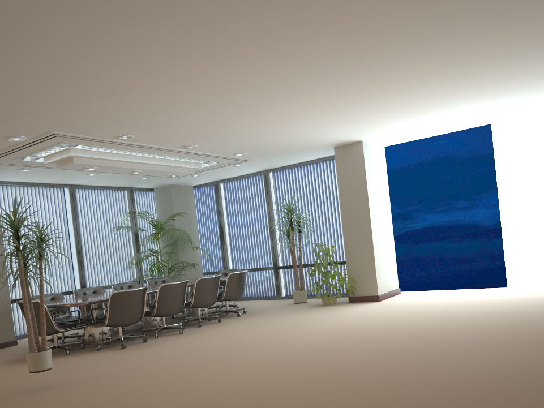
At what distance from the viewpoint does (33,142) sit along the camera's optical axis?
7.03 metres

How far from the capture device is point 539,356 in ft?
14.4

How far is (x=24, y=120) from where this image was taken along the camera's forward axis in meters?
6.03

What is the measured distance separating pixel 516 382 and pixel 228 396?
2305 mm

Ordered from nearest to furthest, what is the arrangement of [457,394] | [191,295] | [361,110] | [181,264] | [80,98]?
1. [457,394]
2. [80,98]
3. [361,110]
4. [191,295]
5. [181,264]

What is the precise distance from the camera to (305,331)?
6926mm

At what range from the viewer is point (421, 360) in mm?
4668

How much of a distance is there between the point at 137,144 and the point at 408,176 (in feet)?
96.7

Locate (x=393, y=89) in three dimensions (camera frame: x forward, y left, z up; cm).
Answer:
(648, -153, 142)

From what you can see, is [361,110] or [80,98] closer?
[80,98]

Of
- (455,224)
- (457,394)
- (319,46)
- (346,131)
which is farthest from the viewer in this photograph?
(455,224)

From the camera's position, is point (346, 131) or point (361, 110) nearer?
point (361, 110)

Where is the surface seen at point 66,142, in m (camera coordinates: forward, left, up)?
(7.25, 2.93, 0.86)

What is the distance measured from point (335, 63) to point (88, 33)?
245cm

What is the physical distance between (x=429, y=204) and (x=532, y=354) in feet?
102

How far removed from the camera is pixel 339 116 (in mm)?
7549

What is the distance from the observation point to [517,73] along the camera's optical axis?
6.38m

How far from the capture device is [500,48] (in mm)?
5430

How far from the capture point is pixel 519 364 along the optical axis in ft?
13.8

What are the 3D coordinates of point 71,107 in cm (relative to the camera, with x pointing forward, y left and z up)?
(577, 226, 107)

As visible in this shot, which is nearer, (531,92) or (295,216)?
(531,92)

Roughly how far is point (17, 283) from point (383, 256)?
7167 millimetres

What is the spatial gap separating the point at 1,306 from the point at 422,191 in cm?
3025
